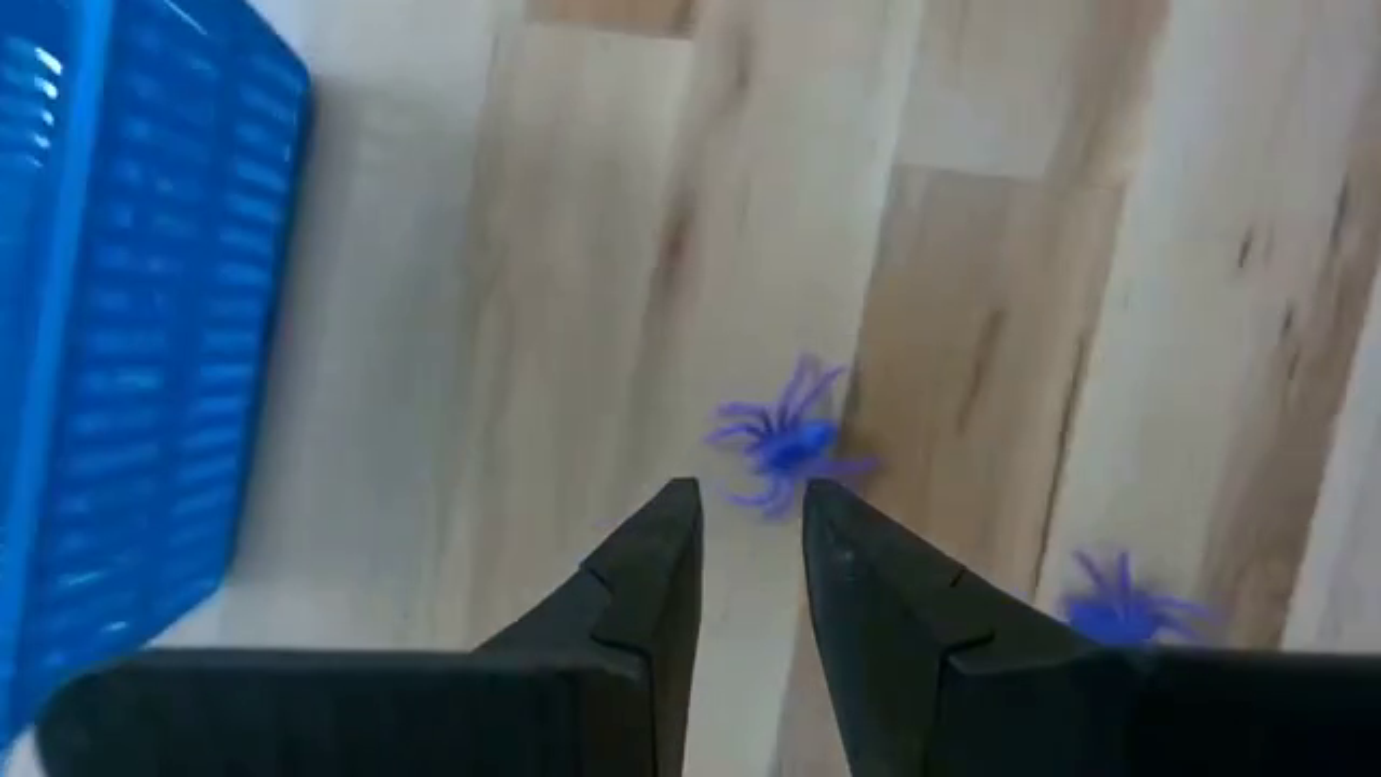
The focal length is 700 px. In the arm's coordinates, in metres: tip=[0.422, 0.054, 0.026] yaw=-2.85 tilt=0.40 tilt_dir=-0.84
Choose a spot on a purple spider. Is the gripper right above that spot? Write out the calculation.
Purple spider: pixel (788, 439)
Where the gripper would land: (775, 489)
Gap right in the image ≈ 0.002 m
Gap up in the image ≈ 0.010 m
Image right, in the arm's axes = (cos(yaw), sin(yaw)) = (cos(-2.85), sin(-2.85)) = (-0.958, -0.287)
Image up, in the arm's axes = (-sin(yaw), cos(yaw)) = (0.287, -0.958)
Move = gap right × image right + gap up × image up = 0.002 × (-0.958, -0.287) + 0.010 × (0.287, -0.958) = (0.001, -0.010) m
New position = tip + move = (0.422, 0.054) + (0.001, -0.010) = (0.423, 0.044) m
Distance to move = √(0.001² + (-0.010)²) = 0.010 m
Lined up (within 0.02 m)? 0.010 < 0.02, so yes
